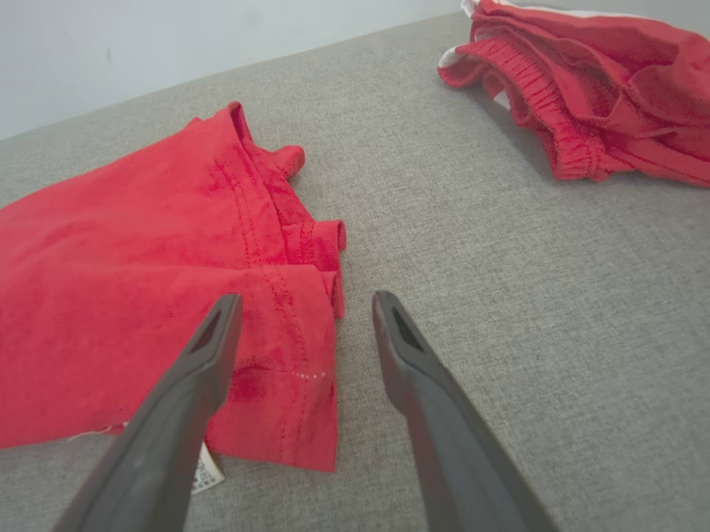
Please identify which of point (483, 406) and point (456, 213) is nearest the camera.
point (483, 406)
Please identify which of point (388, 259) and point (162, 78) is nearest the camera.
point (388, 259)
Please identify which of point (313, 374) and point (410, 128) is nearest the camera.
point (313, 374)
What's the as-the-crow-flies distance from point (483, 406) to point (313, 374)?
6.2 centimeters
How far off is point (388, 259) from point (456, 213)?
4.3 centimeters
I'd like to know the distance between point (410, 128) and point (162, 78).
41.1 centimeters
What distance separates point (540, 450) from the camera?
12.1 centimeters
